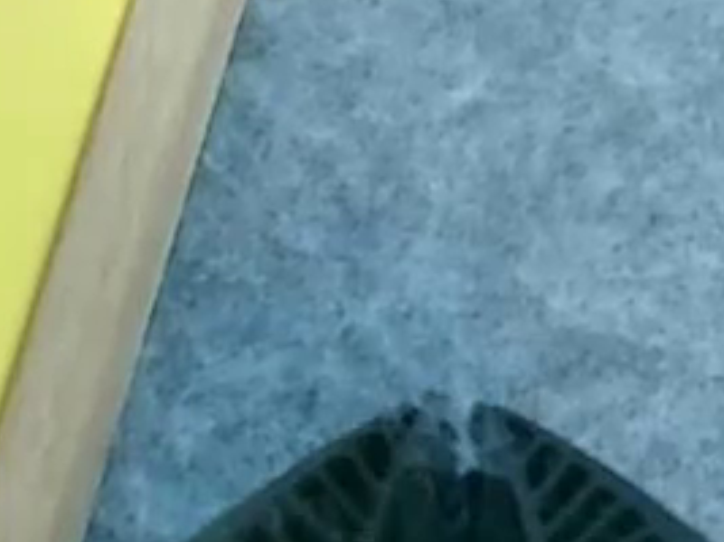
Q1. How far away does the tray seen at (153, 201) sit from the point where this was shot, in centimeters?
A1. around 13.9 centimeters

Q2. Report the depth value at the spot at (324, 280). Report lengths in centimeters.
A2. around 14.2 centimeters

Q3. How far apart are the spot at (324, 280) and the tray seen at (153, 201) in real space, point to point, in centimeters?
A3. around 2.1 centimeters

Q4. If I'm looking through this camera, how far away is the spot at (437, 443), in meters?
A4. around 0.121 meters

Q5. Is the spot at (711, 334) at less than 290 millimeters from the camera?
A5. yes

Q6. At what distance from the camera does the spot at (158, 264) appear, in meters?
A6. around 0.142 meters

